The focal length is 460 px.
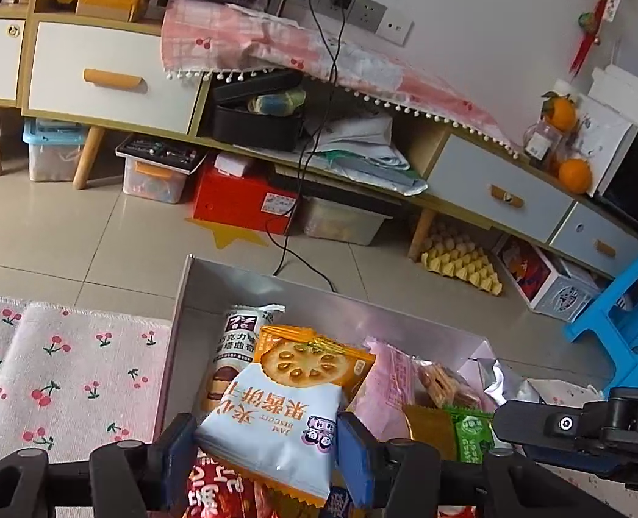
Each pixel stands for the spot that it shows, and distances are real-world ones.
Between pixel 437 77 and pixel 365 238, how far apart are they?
1.596 ft

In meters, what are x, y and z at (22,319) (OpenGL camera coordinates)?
(-0.187, -0.034, -0.242)

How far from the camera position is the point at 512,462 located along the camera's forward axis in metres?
0.09

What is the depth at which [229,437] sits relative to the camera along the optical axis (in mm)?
129

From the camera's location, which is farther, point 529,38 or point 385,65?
point 529,38

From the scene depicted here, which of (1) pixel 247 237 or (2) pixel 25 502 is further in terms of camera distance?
(1) pixel 247 237

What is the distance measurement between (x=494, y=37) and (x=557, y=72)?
0.25 metres

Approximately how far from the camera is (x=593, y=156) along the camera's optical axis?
1.11 meters

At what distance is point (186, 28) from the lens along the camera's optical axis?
77.7 centimetres

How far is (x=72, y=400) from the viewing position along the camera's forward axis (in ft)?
0.71

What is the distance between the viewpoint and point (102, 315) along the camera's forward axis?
272 millimetres

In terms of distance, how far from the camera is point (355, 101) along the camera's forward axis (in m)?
1.05

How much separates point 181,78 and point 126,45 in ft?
0.43

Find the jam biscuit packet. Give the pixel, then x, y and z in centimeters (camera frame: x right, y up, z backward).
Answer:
(278, 423), at (-1.2, -5.1, -13.5)

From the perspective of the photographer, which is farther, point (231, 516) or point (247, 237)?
point (247, 237)

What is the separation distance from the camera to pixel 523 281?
139.1 cm

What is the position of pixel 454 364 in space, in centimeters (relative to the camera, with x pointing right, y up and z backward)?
(11.6, -8.6, -36.6)

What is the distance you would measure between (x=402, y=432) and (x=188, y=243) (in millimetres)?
765
